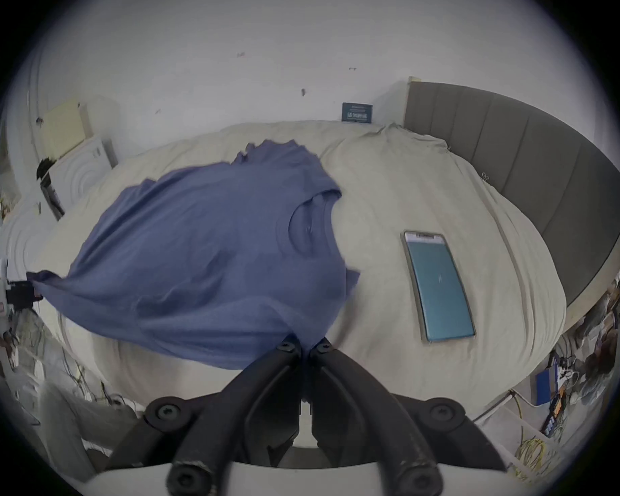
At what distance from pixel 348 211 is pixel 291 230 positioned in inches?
3.95

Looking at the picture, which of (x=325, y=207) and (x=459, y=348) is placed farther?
(x=325, y=207)

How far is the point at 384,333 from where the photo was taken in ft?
0.58

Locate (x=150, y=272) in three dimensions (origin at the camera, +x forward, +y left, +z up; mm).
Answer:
(213, 231, -34)

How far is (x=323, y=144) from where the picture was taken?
0.53 metres

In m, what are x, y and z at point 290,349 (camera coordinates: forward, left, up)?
(0.087, 0.010, -0.051)

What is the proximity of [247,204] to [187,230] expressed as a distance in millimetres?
110

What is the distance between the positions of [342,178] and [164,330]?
38.5 cm

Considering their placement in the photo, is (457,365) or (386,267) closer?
(457,365)

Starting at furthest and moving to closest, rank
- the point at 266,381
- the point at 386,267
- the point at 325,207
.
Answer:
the point at 325,207 > the point at 386,267 > the point at 266,381

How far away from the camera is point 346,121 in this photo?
0.95 meters

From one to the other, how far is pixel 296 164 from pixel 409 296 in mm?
351

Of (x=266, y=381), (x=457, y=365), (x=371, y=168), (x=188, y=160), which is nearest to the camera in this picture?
(x=266, y=381)

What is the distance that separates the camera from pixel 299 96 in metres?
0.86

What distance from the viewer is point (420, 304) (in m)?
0.19

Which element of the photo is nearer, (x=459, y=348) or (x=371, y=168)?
(x=459, y=348)

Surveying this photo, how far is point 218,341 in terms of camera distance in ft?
0.47

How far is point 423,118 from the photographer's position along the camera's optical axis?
2.093ft

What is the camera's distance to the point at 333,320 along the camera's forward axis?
0.18 metres

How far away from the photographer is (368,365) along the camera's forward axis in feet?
0.51

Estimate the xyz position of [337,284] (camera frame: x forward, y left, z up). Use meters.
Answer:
(0.203, -0.030, -0.039)

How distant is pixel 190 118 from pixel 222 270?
1.25 metres

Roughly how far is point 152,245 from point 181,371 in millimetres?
212
